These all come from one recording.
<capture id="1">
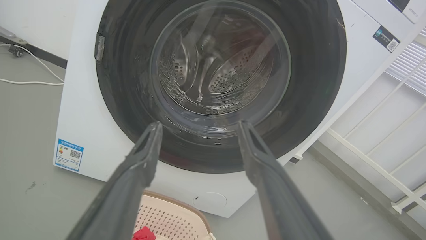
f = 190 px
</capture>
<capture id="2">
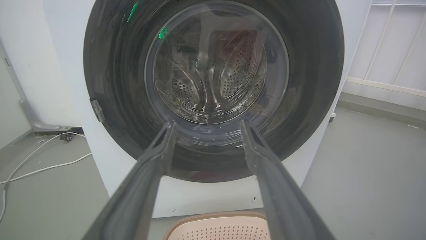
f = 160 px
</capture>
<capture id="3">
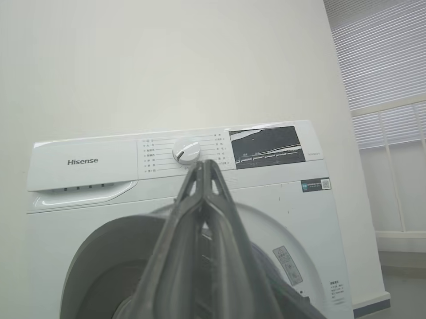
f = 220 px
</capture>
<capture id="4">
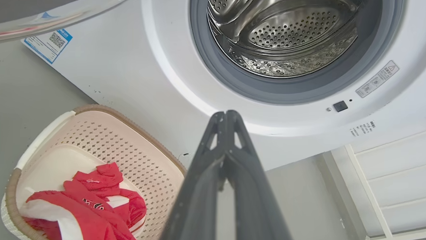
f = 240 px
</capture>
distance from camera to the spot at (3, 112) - 18.6 inches.
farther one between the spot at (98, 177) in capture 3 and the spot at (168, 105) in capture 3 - The spot at (168, 105) in capture 3.
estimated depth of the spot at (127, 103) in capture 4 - 22.5 inches.
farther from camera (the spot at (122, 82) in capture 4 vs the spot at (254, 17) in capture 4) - The spot at (254, 17) in capture 4.
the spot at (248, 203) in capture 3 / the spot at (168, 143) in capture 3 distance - 8.0 inches.
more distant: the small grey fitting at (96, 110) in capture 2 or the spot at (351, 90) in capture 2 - The spot at (351, 90) in capture 2.
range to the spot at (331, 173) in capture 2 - 30.3 inches.
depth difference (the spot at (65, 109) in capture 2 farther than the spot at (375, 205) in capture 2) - 12.2 inches.
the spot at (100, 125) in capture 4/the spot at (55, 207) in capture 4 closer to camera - The spot at (55, 207) in capture 4.
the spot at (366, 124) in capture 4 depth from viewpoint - 18.5 inches.
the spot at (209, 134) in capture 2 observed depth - 17.0 inches.
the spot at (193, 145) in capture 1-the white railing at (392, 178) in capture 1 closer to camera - The spot at (193, 145) in capture 1.
